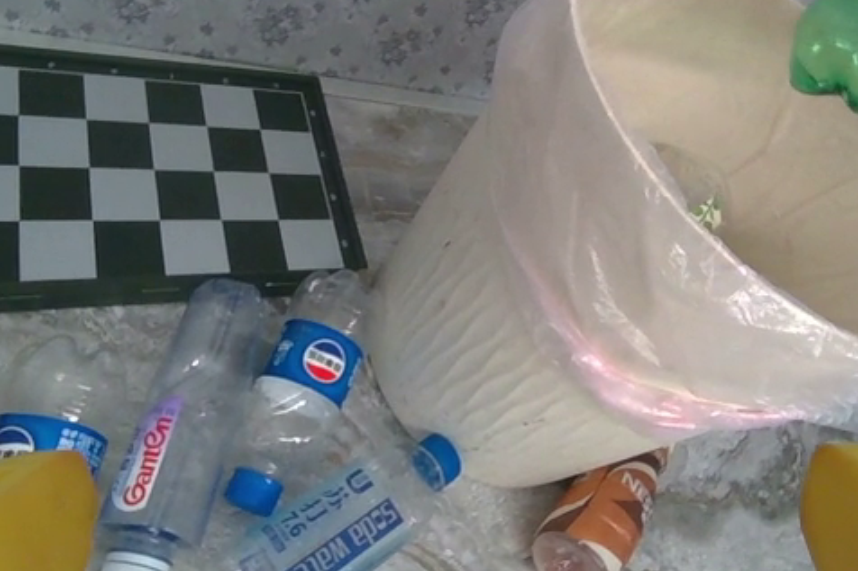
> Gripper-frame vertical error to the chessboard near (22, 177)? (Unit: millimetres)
You'd move 89 millimetres down.
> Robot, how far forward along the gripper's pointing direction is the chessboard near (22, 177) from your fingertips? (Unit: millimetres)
Around 329 millimetres forward.
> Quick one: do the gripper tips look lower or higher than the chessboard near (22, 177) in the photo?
In the photo, the gripper tips appear lower than the chessboard near (22, 177).
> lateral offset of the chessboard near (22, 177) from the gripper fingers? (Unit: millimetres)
258 millimetres left, approximately.
